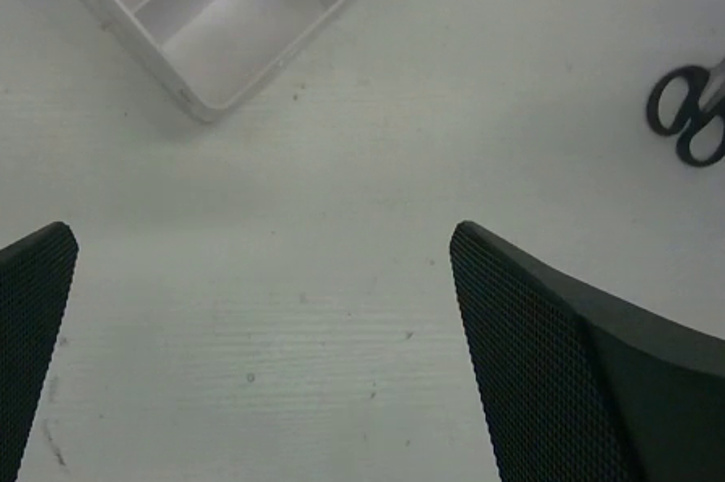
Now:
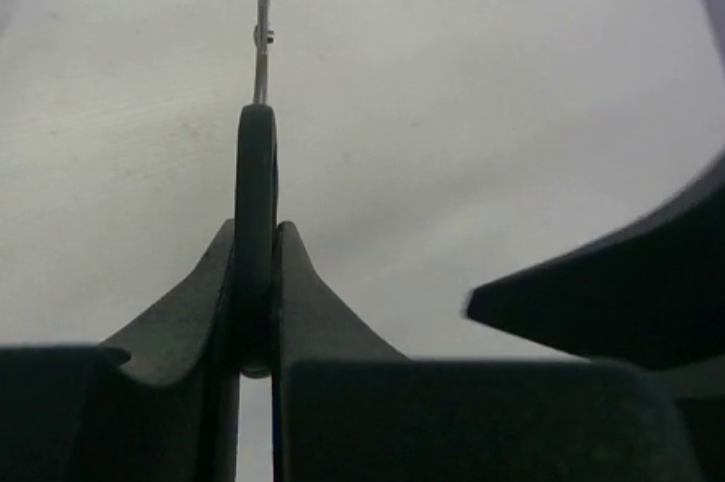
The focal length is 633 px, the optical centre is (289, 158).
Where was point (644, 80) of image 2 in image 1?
out of view
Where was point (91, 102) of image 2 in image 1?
[488, 10]
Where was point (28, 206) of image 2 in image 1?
[412, 86]
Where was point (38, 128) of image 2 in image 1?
[438, 20]
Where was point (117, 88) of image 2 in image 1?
[513, 3]
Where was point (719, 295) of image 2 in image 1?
out of view
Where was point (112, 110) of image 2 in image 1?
[504, 23]
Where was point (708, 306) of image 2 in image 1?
out of view
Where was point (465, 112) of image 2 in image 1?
out of view
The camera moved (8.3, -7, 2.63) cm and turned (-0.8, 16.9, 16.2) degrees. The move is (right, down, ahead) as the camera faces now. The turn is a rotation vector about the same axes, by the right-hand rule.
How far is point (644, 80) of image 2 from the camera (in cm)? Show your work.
Same point in image 1: out of view, so can't triangulate
Estimated depth ≈ 53.4 cm
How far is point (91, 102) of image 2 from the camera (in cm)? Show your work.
Same point in image 1: (488, 10)
Lens distortion: small
With the camera's turn undone = (488, 10) rotated by (0.8, -16.9, -16.2) degrees = (250, -16)
Parallax in x = 250 - 91 = 159 px
Pixels from centre = 250 - 289 = -39 px
Depth = (focal length * move right - pixels from centre * move ahead) / parallax = (633 * 8.3 - (-39) * 2.63) / 159 = (5253.9 - (-102.57)) / 159 = 5356.47 / 159 = 33.7 cm
